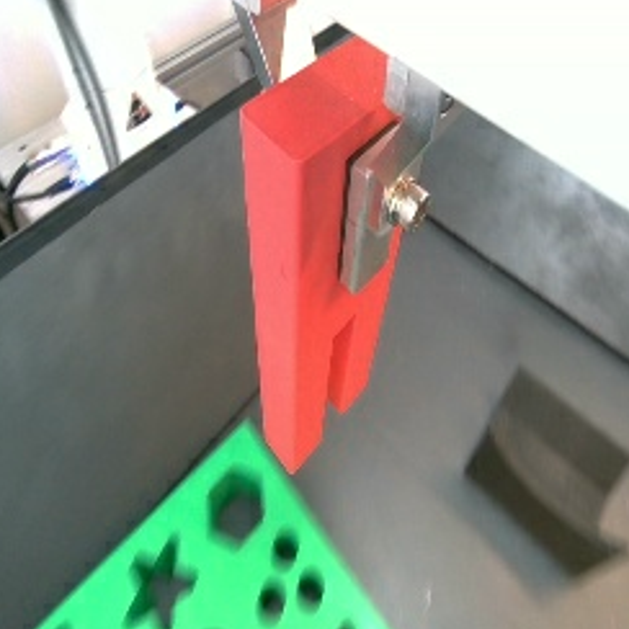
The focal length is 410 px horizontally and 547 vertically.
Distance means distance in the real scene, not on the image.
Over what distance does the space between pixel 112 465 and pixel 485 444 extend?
1.148 feet

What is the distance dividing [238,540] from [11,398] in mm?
217

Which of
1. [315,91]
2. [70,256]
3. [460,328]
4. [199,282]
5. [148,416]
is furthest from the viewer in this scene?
[460,328]

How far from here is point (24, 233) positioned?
0.339 meters

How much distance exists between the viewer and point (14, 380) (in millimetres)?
325

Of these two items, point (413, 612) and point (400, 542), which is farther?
point (400, 542)

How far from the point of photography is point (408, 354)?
1.617 feet

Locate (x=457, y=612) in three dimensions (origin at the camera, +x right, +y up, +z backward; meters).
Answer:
(0.129, -0.201, -0.362)

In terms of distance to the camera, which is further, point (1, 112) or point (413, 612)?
point (1, 112)

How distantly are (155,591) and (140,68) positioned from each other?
1.510 ft

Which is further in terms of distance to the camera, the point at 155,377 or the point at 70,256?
the point at 155,377

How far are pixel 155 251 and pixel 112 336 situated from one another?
73 millimetres

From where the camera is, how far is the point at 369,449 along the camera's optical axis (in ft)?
1.422

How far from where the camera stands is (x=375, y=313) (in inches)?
8.00

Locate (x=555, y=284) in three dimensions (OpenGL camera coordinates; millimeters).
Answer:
(308, 28, -520)

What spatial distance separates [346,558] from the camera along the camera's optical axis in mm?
381

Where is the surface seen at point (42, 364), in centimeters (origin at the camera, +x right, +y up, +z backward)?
(-23.3, -3.2, -33.7)

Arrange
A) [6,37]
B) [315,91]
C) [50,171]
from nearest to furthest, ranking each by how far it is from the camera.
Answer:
[315,91] → [50,171] → [6,37]

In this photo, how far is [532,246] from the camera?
533 millimetres

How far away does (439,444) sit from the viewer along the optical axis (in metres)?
0.438

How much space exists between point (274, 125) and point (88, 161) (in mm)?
517

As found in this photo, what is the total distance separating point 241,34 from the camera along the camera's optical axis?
3.171ft

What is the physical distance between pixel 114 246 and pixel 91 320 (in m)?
0.056
